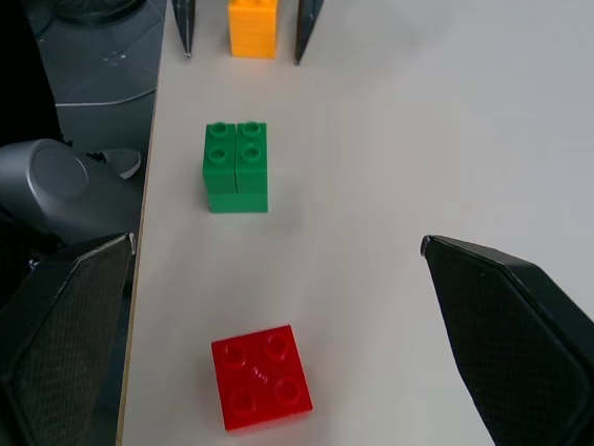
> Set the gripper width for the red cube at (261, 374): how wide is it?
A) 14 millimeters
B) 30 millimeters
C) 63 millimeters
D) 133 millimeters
B)
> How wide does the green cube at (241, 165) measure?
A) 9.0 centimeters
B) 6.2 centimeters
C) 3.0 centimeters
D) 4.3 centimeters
C)
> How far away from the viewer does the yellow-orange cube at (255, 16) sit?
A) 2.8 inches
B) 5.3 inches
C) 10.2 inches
C)
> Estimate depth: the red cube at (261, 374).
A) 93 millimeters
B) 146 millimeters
B)
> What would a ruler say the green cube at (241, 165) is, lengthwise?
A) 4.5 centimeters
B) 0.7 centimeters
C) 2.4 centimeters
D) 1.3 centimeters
A)
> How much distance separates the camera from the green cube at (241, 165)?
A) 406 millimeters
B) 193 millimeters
B)
